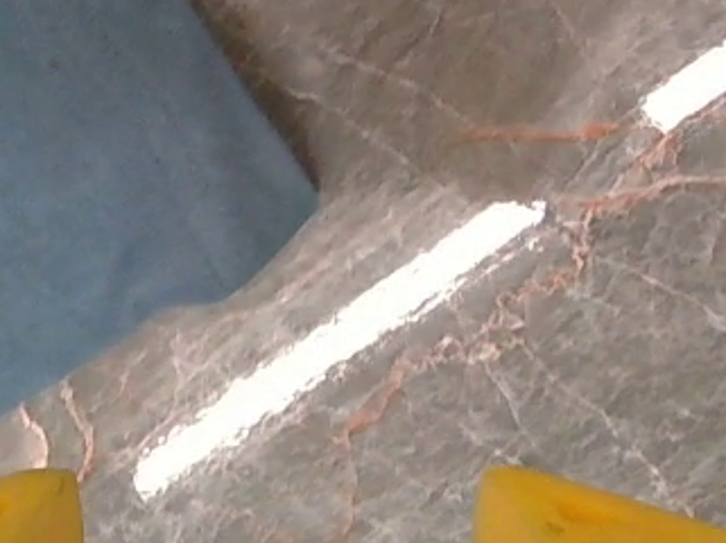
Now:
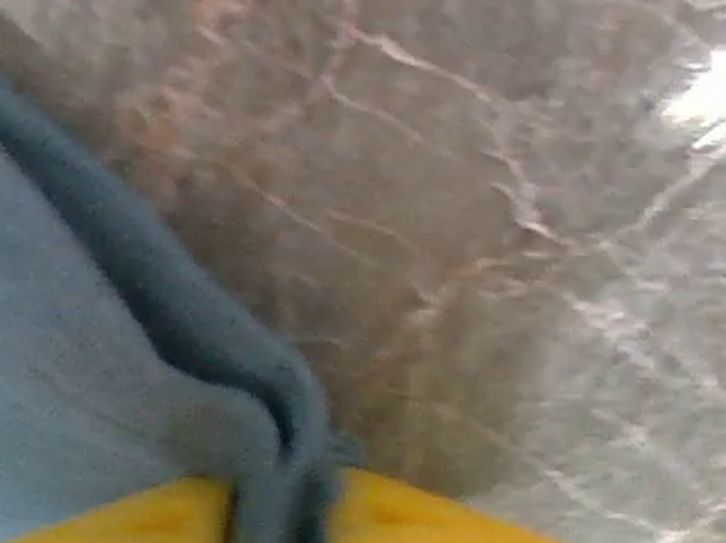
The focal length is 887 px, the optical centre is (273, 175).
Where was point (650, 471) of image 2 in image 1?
out of view
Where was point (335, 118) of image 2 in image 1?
out of view
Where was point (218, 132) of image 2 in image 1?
out of view
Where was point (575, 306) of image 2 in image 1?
out of view
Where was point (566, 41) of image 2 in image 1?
out of view
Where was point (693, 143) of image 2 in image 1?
out of view
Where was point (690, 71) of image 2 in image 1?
out of view
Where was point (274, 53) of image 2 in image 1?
out of view
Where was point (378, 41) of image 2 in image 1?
out of view
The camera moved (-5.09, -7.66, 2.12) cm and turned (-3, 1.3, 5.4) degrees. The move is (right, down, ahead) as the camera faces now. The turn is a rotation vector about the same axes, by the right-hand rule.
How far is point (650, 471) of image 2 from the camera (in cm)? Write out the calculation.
Match in image 1: out of view, so can't triangulate
Depth by eye ~ 9.0 cm
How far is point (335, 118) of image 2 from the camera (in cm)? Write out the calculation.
Match in image 1: out of view, so can't triangulate
Depth by eye ~ 7.5 cm
